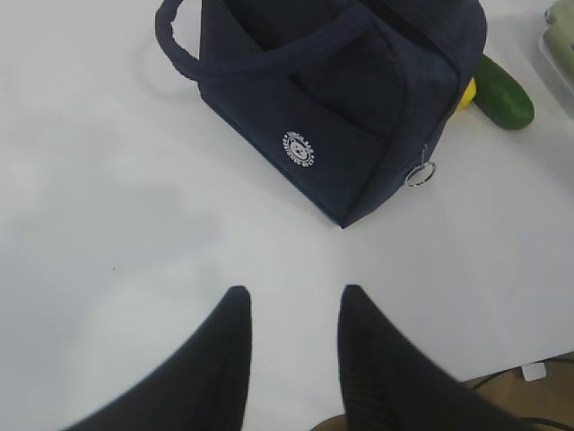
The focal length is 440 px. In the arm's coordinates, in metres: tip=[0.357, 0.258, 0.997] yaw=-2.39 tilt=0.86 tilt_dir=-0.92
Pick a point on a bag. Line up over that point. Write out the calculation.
Bag: at (349, 108)
Where the gripper would land: (251, 399)
Offset right in the image ~ 0.051 m
Offset up in the image ~ 0.170 m
Image right, in the arm's axes = (cos(yaw), sin(yaw)) = (cos(-2.39), sin(-2.39)) = (-0.731, -0.683)
Image up, in the arm's axes = (-sin(yaw), cos(yaw)) = (0.683, -0.731)
Move = offset right * image right + offset up * image up = 0.051 * (-0.731, -0.683) + 0.170 * (0.683, -0.731) = (0.079, -0.159) m
Target = tip + move = (0.357, 0.258) + (0.079, -0.159) = (0.436, 0.099) m
Length of the move = sqrt(0.079**2 + (-0.159)**2) = 0.178 m
Lined up already (within 0.02 m)? 0.178 >= 0.02, so no
